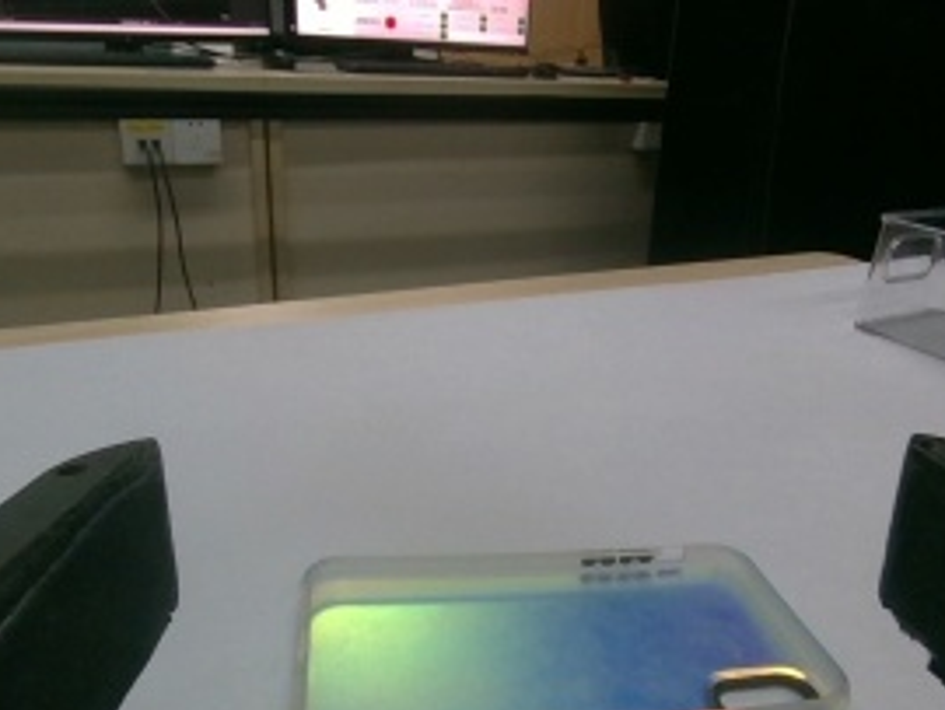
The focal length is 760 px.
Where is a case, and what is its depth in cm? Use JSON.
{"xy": [568, 659], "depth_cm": 22.2}
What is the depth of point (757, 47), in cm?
132.3
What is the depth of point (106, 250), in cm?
137.1
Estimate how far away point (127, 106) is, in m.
1.293
